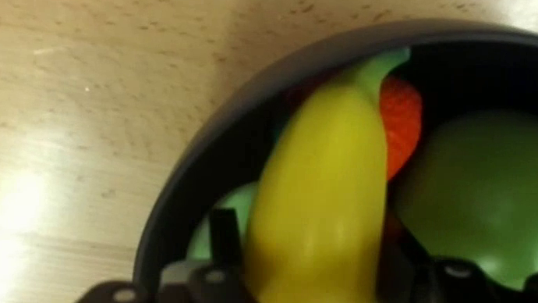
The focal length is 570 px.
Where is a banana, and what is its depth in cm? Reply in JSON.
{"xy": [323, 200], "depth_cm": 14.7}
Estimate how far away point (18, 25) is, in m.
0.19
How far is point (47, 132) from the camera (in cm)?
21.1
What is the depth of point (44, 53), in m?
0.19
